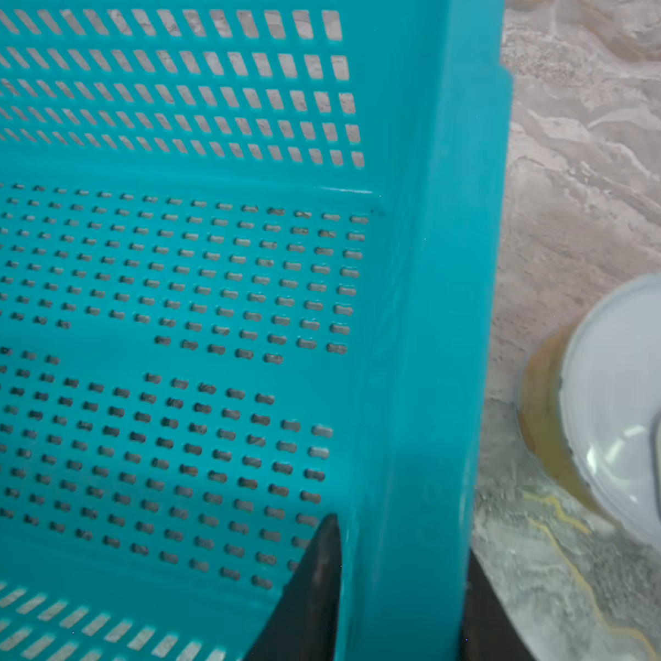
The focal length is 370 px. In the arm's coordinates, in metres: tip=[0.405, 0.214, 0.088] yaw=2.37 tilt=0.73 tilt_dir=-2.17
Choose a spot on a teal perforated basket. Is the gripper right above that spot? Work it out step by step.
Teal perforated basket: pixel (427, 343)
Spot straight below the gripper: (406, 488)
Offset right in the picture ≈ 0.014 m
Offset up in the picture ≈ 0.039 m
Picture right, in the arm's axes = (cos(yaw), sin(yaw)) = (cos(2.37), sin(2.37)) = (-0.717, 0.697)
Picture up, in the arm's axes = (-sin(yaw), cos(yaw)) = (-0.697, -0.717)
Move = offset right × picture right + offset up × picture up = 0.014 × (-0.717, 0.697) + 0.039 × (-0.697, -0.717) = (-0.037, -0.018) m
Target = tip + move = (0.405, 0.214) + (-0.037, -0.018) = (0.368, 0.196) m
Distance to move = √((-0.037)² + (-0.018)²) = 0.041 m
Lined up (within 0.02 m)? 0.041 ≥ 0.02, so no
